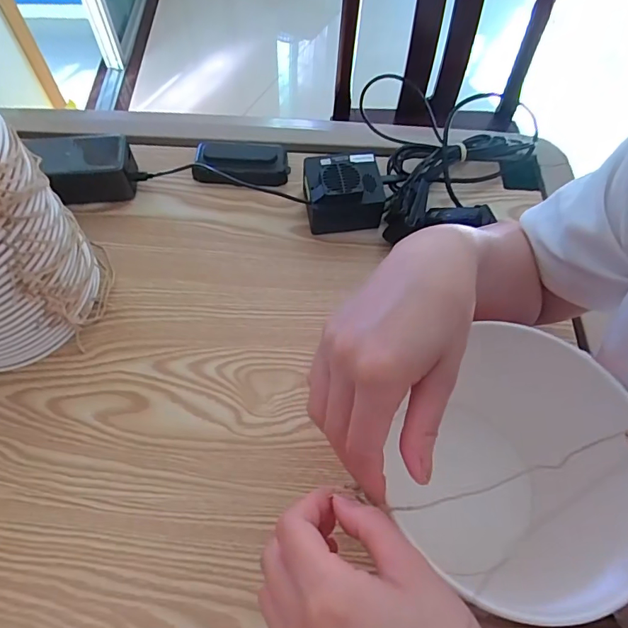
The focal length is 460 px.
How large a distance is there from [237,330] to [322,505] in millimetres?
235

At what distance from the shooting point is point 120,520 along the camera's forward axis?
1.195 ft

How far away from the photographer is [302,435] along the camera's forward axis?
1.325 ft

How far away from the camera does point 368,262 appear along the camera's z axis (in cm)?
48.5

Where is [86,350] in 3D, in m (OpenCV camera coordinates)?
(-0.213, 0.034, 0.426)

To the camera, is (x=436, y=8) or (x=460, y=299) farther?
(x=436, y=8)

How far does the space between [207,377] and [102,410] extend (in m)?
0.10

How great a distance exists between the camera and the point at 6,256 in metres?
0.33

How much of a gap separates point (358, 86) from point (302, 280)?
2.11 meters

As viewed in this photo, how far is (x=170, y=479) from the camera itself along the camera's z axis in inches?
14.97

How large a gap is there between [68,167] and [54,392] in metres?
0.23

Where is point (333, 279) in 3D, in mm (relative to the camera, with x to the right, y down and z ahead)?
(19, -36, 473)

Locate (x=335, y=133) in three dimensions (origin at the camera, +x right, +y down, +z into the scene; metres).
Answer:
(0.026, -0.228, 0.581)

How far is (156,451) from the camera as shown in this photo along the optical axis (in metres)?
0.39

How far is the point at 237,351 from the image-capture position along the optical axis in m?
0.43

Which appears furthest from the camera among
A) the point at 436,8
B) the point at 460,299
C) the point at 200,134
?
the point at 436,8

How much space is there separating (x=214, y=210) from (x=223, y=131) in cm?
13.3

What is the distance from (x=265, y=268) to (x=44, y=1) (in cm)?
209.1

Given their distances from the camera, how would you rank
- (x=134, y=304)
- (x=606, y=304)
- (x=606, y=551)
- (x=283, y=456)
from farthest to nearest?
(x=134, y=304) > (x=283, y=456) > (x=606, y=304) > (x=606, y=551)

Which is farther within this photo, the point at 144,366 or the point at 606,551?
the point at 144,366

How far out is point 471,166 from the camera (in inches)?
21.58

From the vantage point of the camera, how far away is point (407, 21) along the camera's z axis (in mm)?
2311

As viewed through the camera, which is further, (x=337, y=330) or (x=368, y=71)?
(x=368, y=71)
